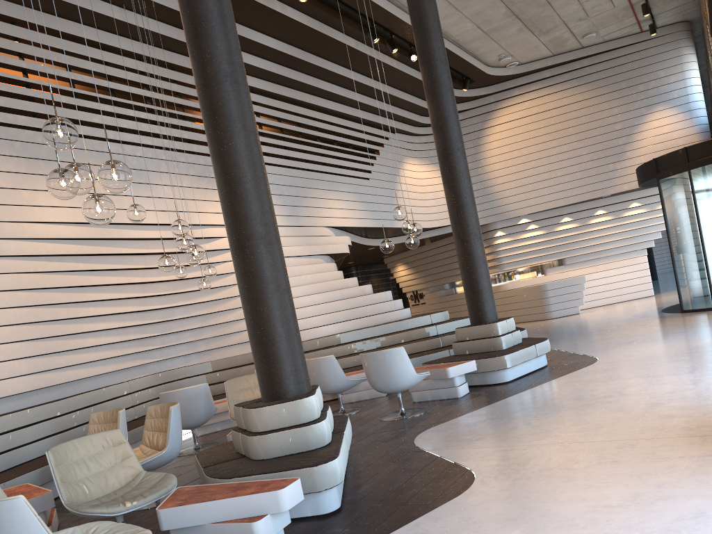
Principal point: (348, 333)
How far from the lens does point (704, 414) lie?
14.3 feet

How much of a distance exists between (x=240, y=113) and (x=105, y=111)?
14.2ft

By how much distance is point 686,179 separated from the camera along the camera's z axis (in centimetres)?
1031

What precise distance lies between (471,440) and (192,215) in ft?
18.2

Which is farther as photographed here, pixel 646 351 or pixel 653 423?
pixel 646 351

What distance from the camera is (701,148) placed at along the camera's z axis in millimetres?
10052

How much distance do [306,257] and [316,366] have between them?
3.85 metres

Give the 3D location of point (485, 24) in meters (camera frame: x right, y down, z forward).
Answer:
(2.66, -6.00, 11.91)

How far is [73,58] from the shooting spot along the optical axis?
7.54 meters

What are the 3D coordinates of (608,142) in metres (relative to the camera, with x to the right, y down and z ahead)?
(6.17, -4.53, 14.60)

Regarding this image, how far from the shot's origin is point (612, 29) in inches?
532

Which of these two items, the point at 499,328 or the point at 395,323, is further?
the point at 395,323

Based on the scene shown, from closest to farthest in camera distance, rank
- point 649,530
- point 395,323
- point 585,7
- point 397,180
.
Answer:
1. point 649,530
2. point 395,323
3. point 585,7
4. point 397,180

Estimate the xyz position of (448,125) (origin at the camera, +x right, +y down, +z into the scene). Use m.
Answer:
(1.30, -2.71, 7.99)

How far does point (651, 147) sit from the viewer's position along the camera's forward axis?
1431 centimetres

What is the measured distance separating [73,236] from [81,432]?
228cm

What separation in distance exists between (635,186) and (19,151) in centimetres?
1307

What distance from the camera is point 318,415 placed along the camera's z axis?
14.2 ft

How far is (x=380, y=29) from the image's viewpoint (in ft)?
36.2

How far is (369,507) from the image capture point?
12.7 ft

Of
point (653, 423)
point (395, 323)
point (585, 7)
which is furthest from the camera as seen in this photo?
point (585, 7)

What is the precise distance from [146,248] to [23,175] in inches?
69.7

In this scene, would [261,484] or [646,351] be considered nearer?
[261,484]
